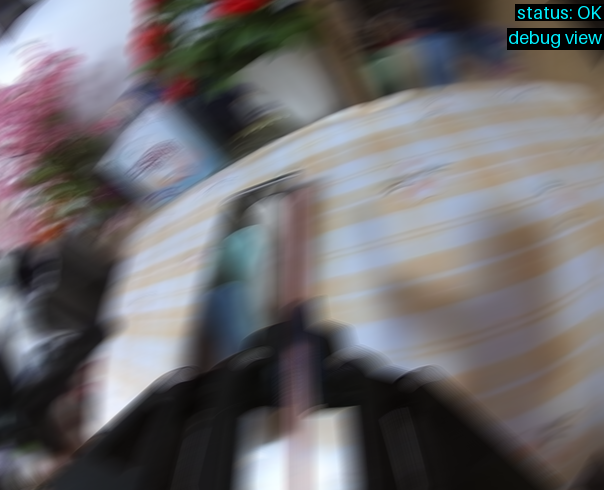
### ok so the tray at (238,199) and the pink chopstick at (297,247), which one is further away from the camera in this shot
the tray

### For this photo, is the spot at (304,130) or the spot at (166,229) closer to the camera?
the spot at (304,130)

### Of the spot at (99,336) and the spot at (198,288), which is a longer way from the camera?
the spot at (198,288)

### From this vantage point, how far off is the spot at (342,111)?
357 mm

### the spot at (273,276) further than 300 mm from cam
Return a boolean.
false

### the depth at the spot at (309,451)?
140 mm

